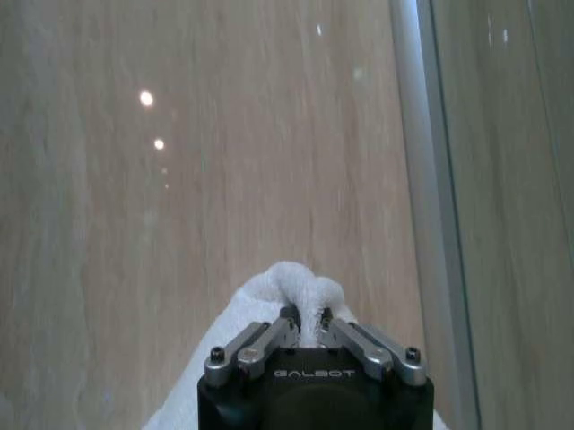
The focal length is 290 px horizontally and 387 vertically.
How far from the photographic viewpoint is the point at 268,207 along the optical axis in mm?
272

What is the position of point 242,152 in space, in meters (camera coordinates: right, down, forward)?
(-0.045, -0.047, 0.272)

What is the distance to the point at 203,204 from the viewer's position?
0.26m

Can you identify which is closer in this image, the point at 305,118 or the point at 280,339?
the point at 280,339

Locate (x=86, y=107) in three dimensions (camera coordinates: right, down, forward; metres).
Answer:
(-0.175, -0.072, 0.247)

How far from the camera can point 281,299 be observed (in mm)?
217

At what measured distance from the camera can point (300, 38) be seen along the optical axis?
29.5 centimetres

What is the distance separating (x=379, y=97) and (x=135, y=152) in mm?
241

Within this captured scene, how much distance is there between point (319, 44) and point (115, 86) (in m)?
0.20

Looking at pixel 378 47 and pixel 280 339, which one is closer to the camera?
pixel 280 339

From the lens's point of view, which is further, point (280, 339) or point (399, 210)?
point (399, 210)

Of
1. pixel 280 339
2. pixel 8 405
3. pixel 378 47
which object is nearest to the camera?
pixel 280 339

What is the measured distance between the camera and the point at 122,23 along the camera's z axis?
260 millimetres

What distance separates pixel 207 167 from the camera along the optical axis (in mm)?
264

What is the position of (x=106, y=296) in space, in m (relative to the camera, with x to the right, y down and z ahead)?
(-0.151, 0.048, 0.236)

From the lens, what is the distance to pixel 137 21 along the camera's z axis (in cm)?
26.4

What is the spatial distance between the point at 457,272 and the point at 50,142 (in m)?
0.37

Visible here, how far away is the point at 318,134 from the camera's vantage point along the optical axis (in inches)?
11.35

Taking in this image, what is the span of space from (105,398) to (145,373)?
0.03m

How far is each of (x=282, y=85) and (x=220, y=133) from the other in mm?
72

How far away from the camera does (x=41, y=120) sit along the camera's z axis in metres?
0.24

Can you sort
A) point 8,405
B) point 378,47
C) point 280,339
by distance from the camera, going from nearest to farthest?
point 280,339, point 8,405, point 378,47

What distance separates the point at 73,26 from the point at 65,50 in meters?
0.02
